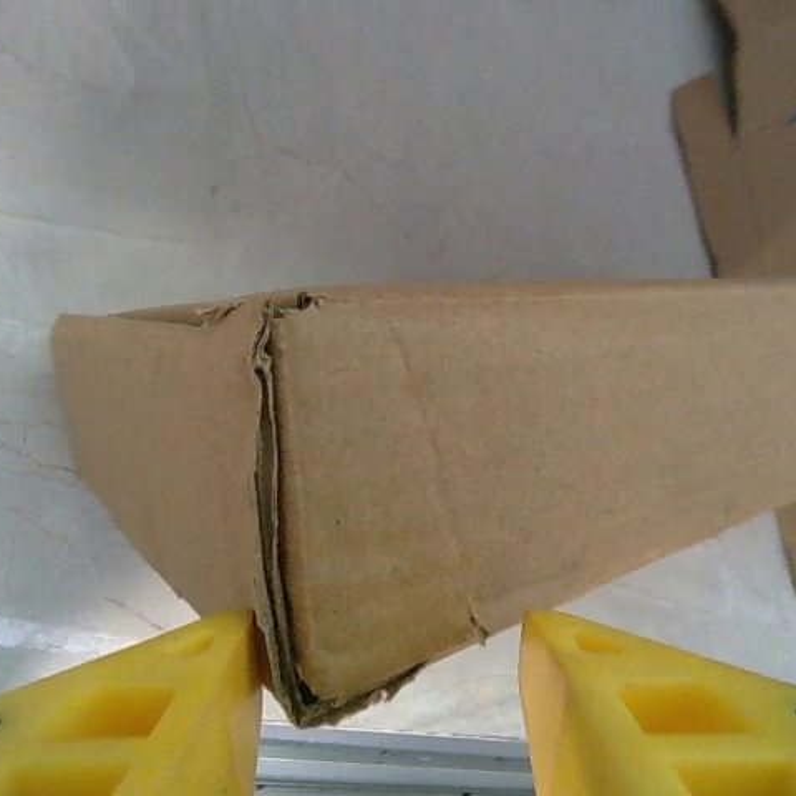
<question>In the eye-in-hand camera, how far vertically is the cardboard seen at (387, 468) from the gripper's approach line? [inches] A rough figure will do.</question>
<answer>up 1</answer>
